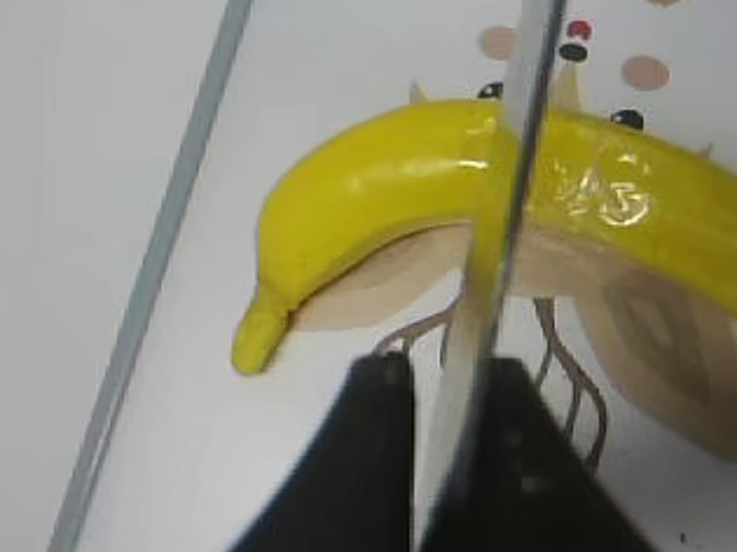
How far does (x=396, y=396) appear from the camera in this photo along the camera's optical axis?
109 mm

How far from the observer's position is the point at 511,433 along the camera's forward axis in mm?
101

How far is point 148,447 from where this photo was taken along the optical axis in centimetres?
32.3

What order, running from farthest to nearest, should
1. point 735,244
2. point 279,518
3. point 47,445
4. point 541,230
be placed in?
point 47,445 → point 541,230 → point 735,244 → point 279,518

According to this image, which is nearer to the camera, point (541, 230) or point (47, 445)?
point (541, 230)

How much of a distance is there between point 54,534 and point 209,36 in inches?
5.65

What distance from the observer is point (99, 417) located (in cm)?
32.5

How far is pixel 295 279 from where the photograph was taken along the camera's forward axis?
292 mm

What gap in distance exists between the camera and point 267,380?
31.7 centimetres

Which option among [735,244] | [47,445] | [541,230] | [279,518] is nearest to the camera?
[279,518]

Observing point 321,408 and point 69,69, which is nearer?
point 321,408

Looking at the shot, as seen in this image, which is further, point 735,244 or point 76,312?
point 76,312

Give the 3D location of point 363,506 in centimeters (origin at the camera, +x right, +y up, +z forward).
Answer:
(0.0, -1.7, 9.0)

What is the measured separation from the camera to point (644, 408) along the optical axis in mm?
299

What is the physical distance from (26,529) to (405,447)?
254 millimetres

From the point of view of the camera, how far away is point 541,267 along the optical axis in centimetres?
30.5

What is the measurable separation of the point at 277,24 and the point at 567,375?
12.7cm

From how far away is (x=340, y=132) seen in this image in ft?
0.962

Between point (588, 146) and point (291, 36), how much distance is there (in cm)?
9.4

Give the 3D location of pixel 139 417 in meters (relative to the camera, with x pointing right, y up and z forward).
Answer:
(-0.062, -0.038, 0.324)

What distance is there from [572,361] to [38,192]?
0.161 meters

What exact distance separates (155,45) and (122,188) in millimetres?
43

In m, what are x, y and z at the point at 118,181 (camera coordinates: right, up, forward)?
(-0.072, 0.028, 0.334)
